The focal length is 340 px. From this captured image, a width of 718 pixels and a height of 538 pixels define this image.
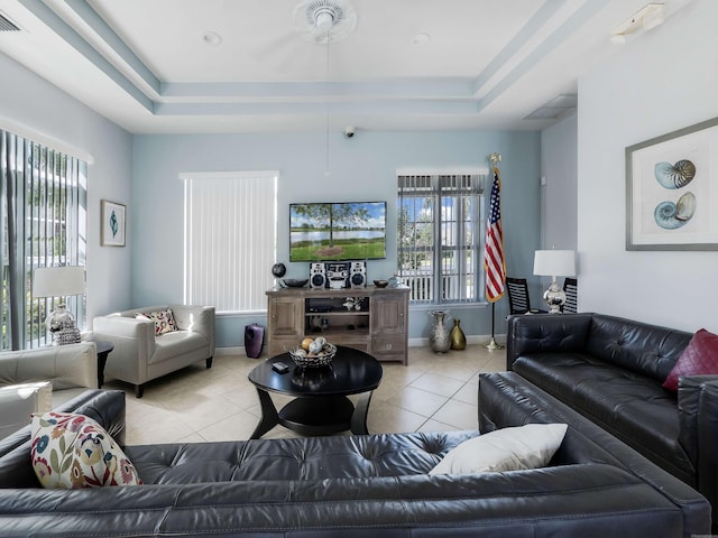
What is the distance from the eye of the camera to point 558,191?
4.41m

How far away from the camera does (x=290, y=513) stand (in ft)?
2.37

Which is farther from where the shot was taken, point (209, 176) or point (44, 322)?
point (209, 176)

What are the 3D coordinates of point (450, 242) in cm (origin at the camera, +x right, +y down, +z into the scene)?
(127, -37, 470)

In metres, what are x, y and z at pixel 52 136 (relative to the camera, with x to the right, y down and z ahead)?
(-2.83, -1.23, 3.12)

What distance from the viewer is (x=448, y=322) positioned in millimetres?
4660

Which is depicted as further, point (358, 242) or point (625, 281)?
point (358, 242)

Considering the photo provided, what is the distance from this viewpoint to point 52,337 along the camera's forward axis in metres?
3.00

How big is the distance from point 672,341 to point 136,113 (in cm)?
525

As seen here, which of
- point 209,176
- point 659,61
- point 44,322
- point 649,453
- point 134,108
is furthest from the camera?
point 209,176

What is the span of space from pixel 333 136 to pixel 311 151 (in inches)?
14.3

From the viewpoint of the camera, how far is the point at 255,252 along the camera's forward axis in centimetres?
448

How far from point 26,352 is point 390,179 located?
12.9ft

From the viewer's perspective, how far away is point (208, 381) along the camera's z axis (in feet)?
11.5

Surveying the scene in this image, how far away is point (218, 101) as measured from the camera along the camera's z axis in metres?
3.78

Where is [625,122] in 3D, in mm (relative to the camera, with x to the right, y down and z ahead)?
(2212, -1216, 2805)

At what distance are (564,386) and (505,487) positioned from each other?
1.73 metres

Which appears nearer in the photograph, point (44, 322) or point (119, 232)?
point (44, 322)

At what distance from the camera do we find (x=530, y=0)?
8.26ft

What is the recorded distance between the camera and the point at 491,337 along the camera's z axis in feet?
15.2

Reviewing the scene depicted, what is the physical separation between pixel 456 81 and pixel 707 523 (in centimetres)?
402

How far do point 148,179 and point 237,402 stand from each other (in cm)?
318

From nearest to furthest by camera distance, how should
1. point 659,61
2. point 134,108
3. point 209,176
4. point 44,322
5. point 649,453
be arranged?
point 649,453 → point 659,61 → point 44,322 → point 134,108 → point 209,176
